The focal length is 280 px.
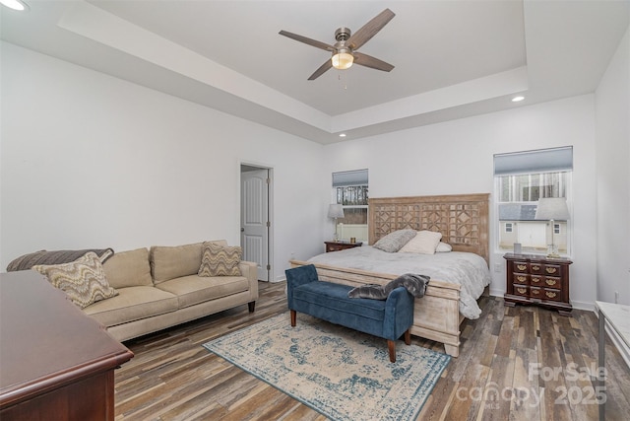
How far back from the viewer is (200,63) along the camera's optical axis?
330 cm

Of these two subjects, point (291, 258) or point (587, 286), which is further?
point (291, 258)

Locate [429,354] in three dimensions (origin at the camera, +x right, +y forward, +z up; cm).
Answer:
(104, 252, -130)

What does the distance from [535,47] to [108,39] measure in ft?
13.1

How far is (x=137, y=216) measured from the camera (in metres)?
3.38

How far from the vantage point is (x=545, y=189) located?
3920 mm

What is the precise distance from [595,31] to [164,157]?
180 inches

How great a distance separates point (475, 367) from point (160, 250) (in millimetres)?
3444

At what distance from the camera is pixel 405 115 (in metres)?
4.44

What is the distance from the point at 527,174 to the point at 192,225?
4.85 meters

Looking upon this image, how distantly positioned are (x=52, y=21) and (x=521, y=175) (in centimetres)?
560

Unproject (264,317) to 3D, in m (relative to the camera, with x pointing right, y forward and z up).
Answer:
(-0.62, 3.43, -1.32)

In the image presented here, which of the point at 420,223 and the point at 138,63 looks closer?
the point at 138,63

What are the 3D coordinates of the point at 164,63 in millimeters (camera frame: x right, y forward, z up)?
(-1614, 2992, 1577)

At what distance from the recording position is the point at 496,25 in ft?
8.87

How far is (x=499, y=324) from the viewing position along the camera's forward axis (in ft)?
10.4

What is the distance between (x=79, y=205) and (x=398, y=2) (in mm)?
3736

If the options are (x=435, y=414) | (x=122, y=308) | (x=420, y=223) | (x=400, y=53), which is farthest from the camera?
(x=420, y=223)

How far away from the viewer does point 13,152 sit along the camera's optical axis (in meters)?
2.61

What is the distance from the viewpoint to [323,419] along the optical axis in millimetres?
1754

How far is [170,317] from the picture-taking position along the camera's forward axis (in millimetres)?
2809

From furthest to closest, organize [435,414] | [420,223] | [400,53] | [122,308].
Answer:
[420,223], [400,53], [122,308], [435,414]

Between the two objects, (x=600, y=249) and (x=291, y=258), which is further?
(x=291, y=258)
